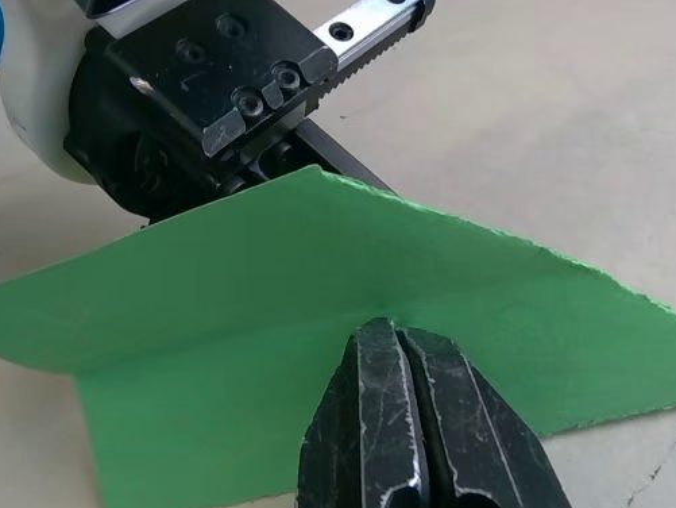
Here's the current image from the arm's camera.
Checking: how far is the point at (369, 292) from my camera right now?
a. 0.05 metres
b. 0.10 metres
b. 0.10 metres
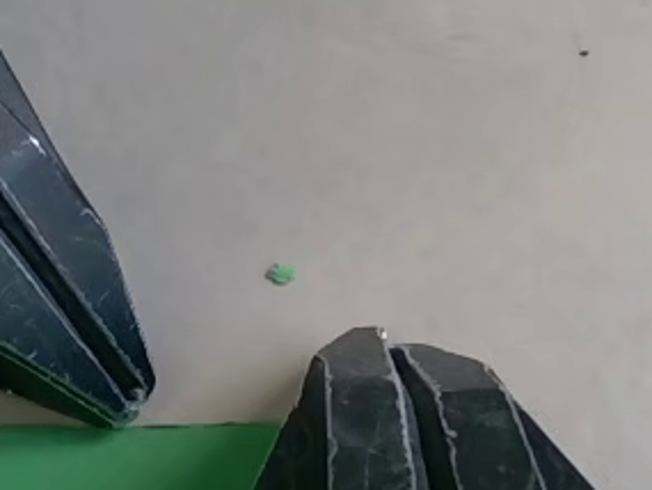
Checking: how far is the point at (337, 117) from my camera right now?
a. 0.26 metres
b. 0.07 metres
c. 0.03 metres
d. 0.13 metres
d. 0.13 metres
